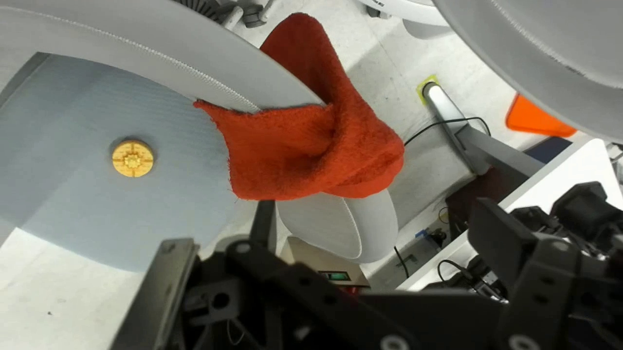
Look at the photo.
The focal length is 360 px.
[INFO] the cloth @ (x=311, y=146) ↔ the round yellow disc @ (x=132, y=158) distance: 0.519 meters.
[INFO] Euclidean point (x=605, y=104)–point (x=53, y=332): 1.742 meters.
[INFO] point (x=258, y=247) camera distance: 0.117 meters.
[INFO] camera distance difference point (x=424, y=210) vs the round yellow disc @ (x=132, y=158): 0.839 meters.
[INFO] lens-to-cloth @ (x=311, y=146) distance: 0.306 meters.
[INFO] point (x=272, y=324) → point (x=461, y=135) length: 1.357 meters.
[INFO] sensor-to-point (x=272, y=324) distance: 0.104 meters.
